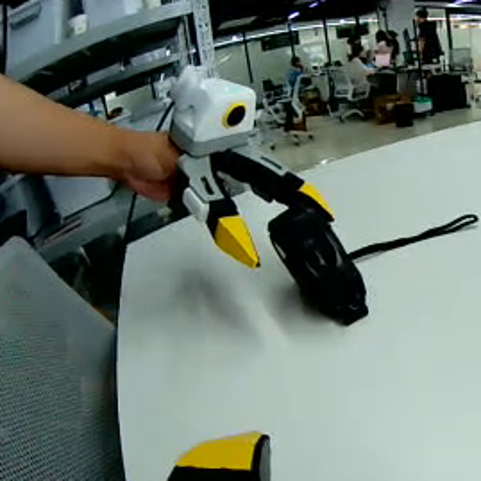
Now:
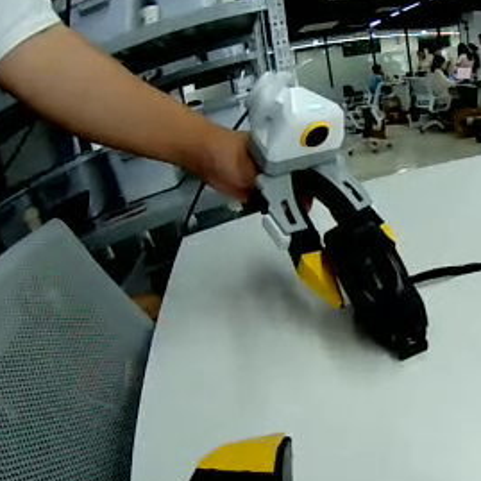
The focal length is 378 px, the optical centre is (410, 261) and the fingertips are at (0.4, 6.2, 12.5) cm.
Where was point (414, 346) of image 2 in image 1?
[356, 312]
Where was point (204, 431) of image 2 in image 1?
[180, 428]
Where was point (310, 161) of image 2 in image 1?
[229, 142]
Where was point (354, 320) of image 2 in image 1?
[300, 296]
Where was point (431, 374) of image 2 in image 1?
[374, 337]
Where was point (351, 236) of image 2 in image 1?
[292, 222]
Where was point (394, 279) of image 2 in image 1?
[333, 256]
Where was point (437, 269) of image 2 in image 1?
[368, 246]
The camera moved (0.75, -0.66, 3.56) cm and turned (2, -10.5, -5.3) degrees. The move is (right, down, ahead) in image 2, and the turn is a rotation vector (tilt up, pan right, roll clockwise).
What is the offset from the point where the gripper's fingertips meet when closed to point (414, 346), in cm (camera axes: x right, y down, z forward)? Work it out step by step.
Same point in image 1: (356, 312)
Lens distortion: too large to triangulate
Depth by eye ≈ 26.7 cm
Right of the camera = (x - centre x) × depth / focal length = (414 - 410) × 26.7 / 378 = 0.3 cm
Down from the camera = (y - centre y) × depth / focal length = (346 - 261) × 26.7 / 378 = 6.0 cm
Offset = (right, down, depth) - fingertips = (0.3, 6.0, 26.7) - (0.4, 6.2, 12.5) = (-0.1, -0.2, 14.2) cm
Is that point where the fingertips would close? no
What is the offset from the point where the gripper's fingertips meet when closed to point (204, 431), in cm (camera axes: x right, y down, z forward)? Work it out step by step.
Same point in image 1: (180, 428)
Lens distortion: too large to triangulate
Depth by eye ≈ 21.5 cm
Right of the camera ≈ -14.3 cm
Down from the camera ≈ 11.8 cm
Offset = (right, down, depth) - fingertips = (-14.3, 11.8, 21.5) - (0.4, 6.2, 12.5) = (-14.7, 5.6, 9.0) cm
Is that point where the fingertips would close? no
